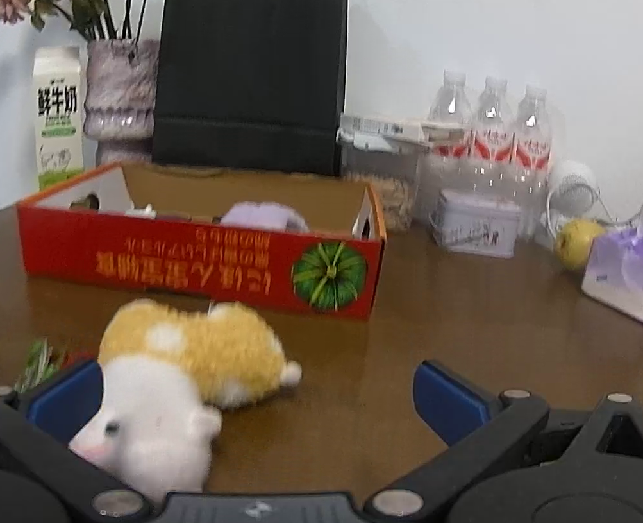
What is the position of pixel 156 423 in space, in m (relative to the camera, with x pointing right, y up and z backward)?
(-0.069, -0.070, -0.186)

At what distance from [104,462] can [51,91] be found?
0.597 meters

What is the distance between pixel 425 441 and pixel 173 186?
18.32 inches

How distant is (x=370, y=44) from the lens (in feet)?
2.157

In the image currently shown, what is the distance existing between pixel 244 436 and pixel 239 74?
0.485 meters

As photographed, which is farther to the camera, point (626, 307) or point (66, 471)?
point (626, 307)

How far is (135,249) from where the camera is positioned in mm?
380

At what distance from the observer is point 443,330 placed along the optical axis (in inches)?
15.58

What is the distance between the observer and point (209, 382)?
23.9 cm

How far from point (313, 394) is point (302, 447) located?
5.1 centimetres

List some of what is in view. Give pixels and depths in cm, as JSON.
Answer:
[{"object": "brown table", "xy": [483, 353], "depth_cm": 36.4}, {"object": "black paper bag", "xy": [250, 74], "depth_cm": 58.5}, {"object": "small pale tin", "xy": [476, 224], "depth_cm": 58.5}, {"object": "mottled pink vase", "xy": [122, 90], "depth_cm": 60.1}, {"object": "lilac gift box", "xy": [633, 274], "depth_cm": 44.6}, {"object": "yellow-green fruit", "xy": [577, 242], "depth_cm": 52.9}]

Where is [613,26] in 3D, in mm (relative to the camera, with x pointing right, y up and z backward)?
(478, 360, -584)

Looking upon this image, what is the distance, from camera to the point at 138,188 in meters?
0.597

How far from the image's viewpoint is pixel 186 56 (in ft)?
1.932

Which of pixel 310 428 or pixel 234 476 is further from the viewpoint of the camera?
pixel 310 428

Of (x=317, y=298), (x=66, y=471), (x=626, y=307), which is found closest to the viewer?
(x=66, y=471)

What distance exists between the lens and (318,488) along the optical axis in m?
0.221

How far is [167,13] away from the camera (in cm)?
57.3
